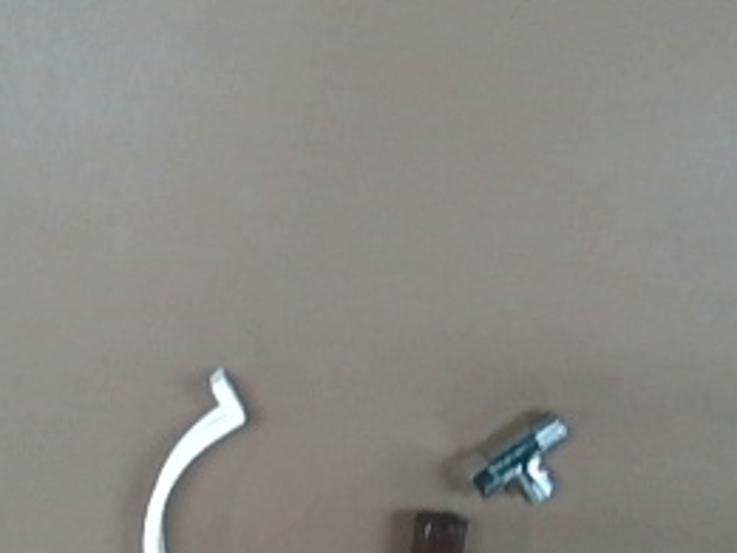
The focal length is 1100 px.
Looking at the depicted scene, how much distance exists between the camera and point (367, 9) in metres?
0.585

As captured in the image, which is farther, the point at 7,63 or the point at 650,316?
the point at 650,316

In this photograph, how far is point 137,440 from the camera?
59.4 centimetres

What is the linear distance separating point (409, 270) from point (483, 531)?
0.502 feet

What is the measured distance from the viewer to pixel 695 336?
2.012 feet

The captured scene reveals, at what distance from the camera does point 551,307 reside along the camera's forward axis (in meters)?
0.606

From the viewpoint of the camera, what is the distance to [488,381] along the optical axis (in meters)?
0.606

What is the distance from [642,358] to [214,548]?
0.854 feet

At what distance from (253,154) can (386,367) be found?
135 mm

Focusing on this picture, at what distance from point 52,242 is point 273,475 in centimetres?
17.3

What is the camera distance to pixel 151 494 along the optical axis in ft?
1.958

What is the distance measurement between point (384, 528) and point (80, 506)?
6.59 inches

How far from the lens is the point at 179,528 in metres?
0.599

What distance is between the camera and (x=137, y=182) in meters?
0.583

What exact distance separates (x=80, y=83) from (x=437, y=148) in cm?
19.1

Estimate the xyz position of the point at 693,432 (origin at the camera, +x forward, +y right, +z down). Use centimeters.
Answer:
(61.8, 18.3, 8.9)

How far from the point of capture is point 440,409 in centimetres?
60.5

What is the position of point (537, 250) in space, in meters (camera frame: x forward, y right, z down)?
(0.603, 0.092, -0.013)

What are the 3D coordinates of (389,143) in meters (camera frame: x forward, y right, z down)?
(0.591, 0.011, -0.070)
